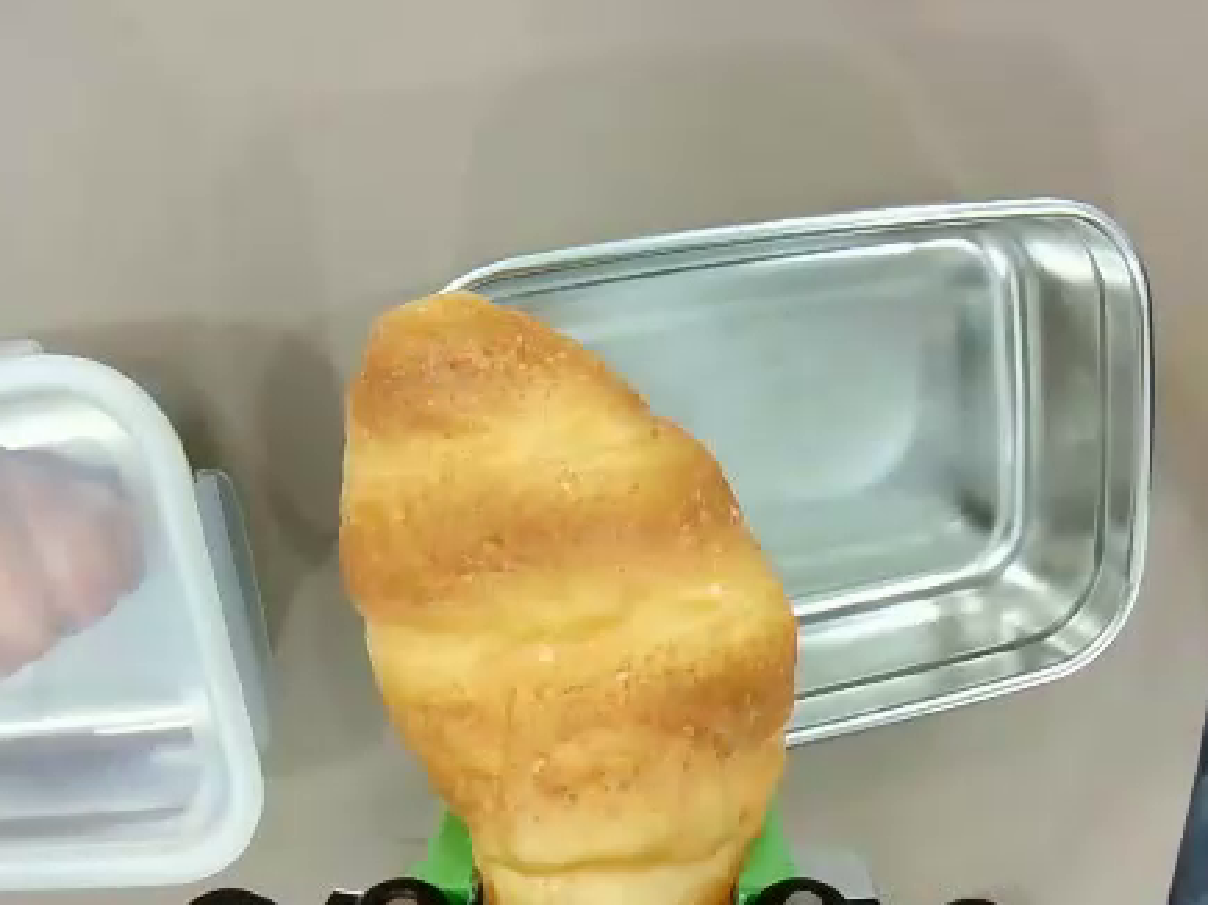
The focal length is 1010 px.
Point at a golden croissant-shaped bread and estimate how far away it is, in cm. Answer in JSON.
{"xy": [565, 587], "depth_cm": 10.6}
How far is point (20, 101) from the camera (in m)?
0.221
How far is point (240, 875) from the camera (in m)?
0.298
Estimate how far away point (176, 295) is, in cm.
24.4
